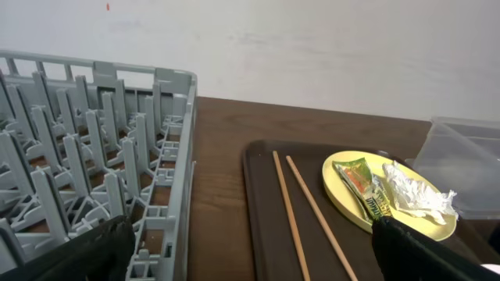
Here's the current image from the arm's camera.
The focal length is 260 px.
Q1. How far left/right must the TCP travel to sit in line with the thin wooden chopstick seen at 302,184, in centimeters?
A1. Should be 7.4 cm to the right.

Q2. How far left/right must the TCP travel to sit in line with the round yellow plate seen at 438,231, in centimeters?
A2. Should be 24.3 cm to the right.

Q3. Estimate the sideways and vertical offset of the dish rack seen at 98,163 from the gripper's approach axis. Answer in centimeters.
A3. Go 19.3 cm to the left and 9.3 cm down.

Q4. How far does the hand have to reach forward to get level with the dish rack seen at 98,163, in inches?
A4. 7.9 in along the approach axis.

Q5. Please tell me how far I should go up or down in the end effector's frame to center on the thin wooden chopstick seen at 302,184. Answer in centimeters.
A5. It's 14.8 cm down in the gripper's frame.

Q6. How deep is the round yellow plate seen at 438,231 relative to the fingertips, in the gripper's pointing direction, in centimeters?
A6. 17.1 cm forward.

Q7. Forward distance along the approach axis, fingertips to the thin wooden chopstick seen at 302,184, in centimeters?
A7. 23.5 cm more.

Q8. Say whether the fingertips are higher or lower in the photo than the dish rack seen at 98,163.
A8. The fingertips are lower in the photo.

